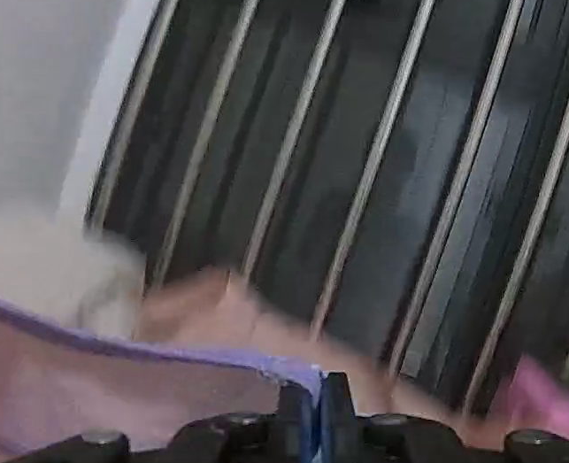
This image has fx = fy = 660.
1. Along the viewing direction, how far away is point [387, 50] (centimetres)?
Close to 103 centimetres.
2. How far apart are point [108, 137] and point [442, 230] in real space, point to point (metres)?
They're about 0.62 metres apart.
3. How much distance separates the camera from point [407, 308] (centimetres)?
The camera is 101 centimetres from point [407, 308].
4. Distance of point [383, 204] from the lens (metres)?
About 1.03 metres.
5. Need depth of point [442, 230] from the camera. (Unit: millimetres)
Roughly 984 millimetres from the viewpoint.
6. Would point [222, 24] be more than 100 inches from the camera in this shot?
No.
